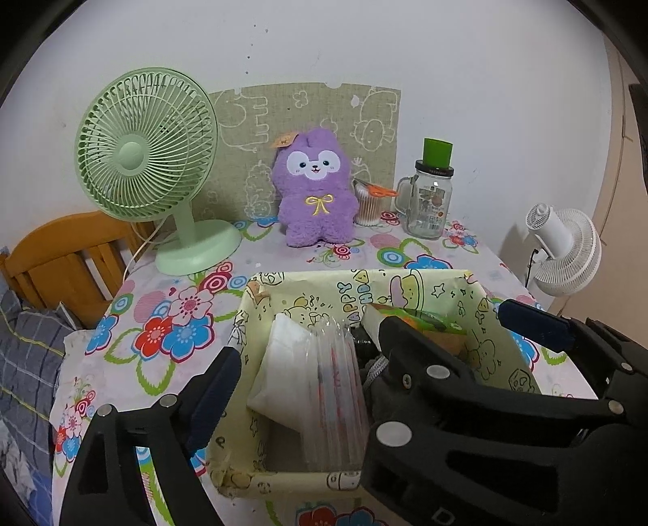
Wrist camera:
Can you estimate how wide the purple plush toy actually is? Reply in plain English. About 11.8 cm, judging by the image.
depth check: the pale yellow cartoon-print fabric bin vs the purple plush toy, which is farther
Reply in plain English. My answer is the purple plush toy.
Need depth of the green desk fan from the camera. Reply in plain English. Somewhere near 19.2 cm.
